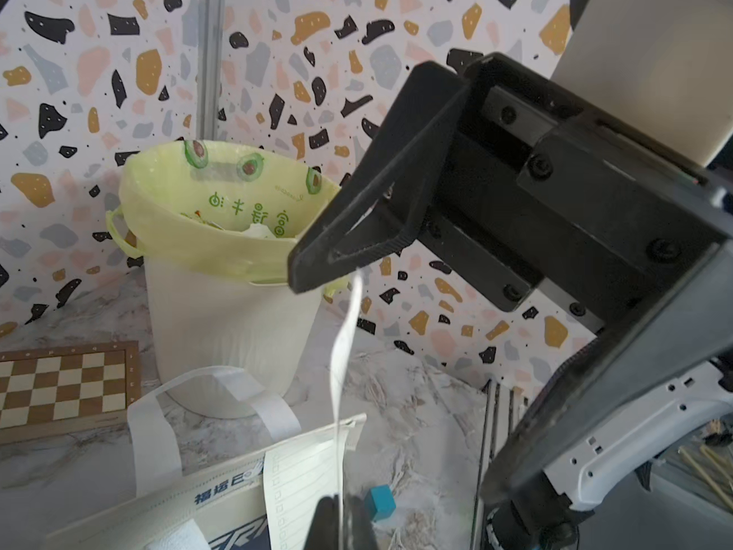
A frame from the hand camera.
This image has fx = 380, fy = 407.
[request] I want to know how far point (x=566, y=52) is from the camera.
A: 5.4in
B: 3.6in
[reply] A
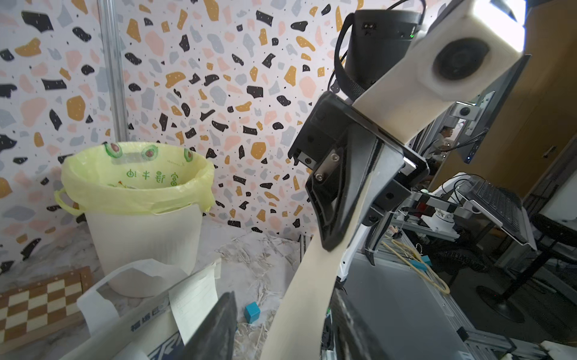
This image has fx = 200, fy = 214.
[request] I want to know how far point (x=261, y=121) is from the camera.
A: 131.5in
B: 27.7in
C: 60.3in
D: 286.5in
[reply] B
